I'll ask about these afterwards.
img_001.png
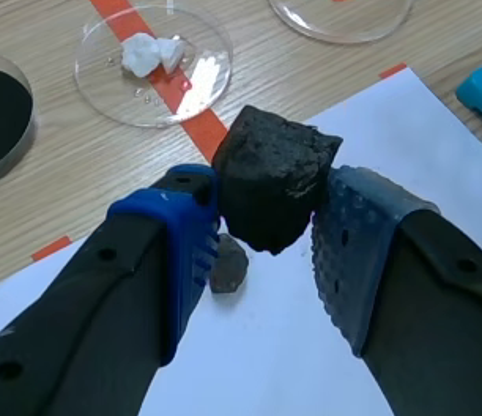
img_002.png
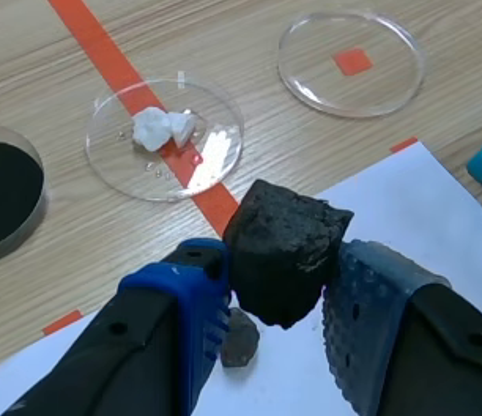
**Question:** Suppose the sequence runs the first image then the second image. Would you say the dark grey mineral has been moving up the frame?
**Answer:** no

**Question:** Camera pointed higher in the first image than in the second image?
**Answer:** no

